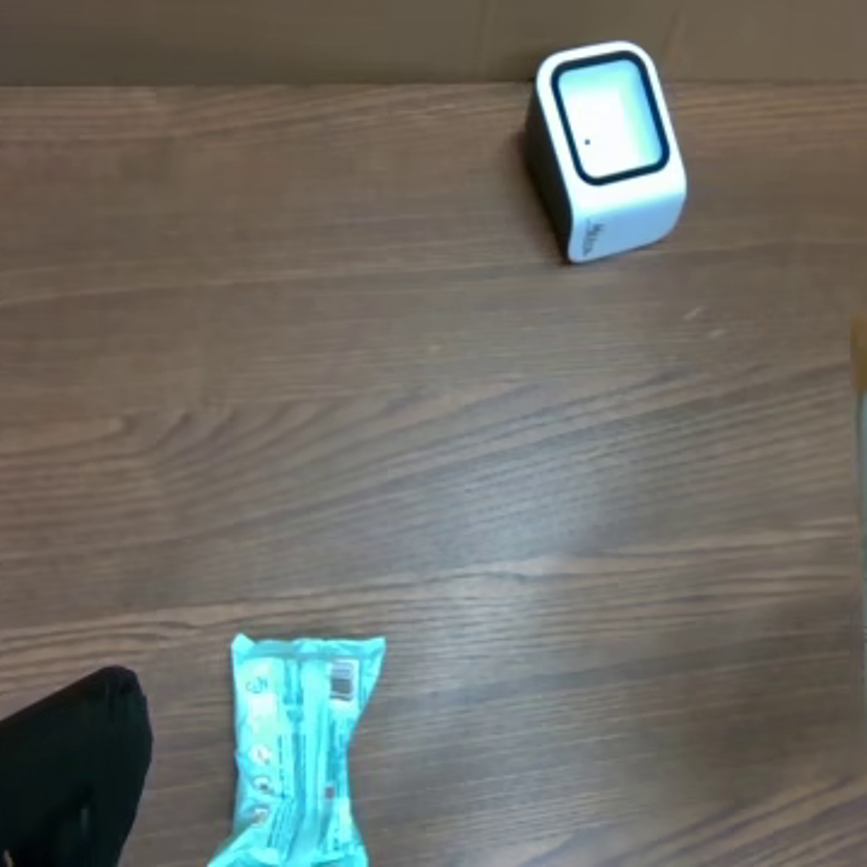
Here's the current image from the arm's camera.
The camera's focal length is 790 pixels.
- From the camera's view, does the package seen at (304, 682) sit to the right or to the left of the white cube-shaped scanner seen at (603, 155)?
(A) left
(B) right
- (A) left
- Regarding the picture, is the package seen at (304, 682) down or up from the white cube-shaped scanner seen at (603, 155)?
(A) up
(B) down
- (B) down
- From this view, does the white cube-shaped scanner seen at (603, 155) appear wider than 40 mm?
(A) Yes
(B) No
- (A) Yes
